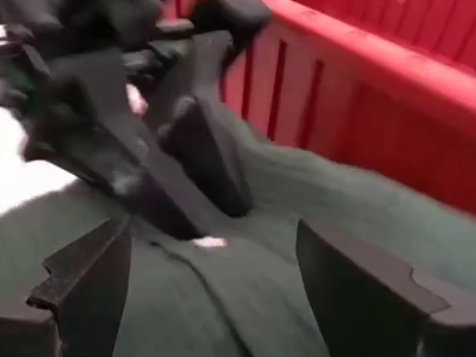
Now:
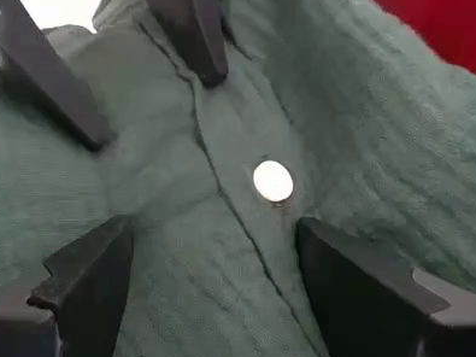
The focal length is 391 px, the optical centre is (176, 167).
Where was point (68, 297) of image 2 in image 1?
on the gripper
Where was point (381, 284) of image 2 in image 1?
on the gripper
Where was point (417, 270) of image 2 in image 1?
on the gripper
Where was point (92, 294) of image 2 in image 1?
on the gripper
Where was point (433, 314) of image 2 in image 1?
on the gripper
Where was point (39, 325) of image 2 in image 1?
on the gripper
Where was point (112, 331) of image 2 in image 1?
on the gripper
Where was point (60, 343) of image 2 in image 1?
on the gripper
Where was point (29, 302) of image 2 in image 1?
on the gripper
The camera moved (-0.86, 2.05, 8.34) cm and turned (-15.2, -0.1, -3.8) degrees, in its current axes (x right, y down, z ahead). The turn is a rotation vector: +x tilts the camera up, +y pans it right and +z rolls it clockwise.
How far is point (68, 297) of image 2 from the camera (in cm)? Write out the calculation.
In image 1: it moves with the camera, so can't triangulate
Depth by eye: about 6.2 cm
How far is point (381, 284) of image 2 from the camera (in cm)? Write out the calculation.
In image 1: it moves with the camera, so can't triangulate
Depth by eye: about 6.8 cm
